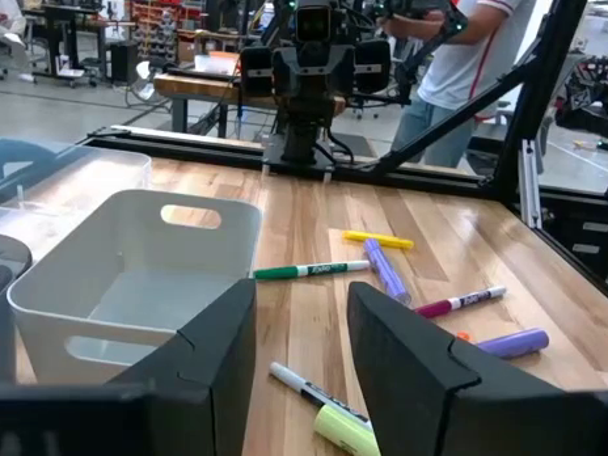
What distance is the surface at (337, 271) from the camera at? Give it in metres. Roughly is fine. Number only.
0.47
How far is the surface at (210, 313) from me, looking through this camera? Give it in metres. Roughly is fine. Number only.
0.08
How much distance separates the camera from the surface at (243, 241)? Give it in metres. Roughly is fine. Number only.
0.40
i need the depth for the surface at (19, 36)
Give it in metres. Roughly is fine. Number only.
4.74
So which is further, the surface at (397, 150) or the surface at (93, 81)?
surface at (93, 81)
please estimate depth for the surface at (105, 93)
Give it in metres. Roughly is fine. Number only.
4.93
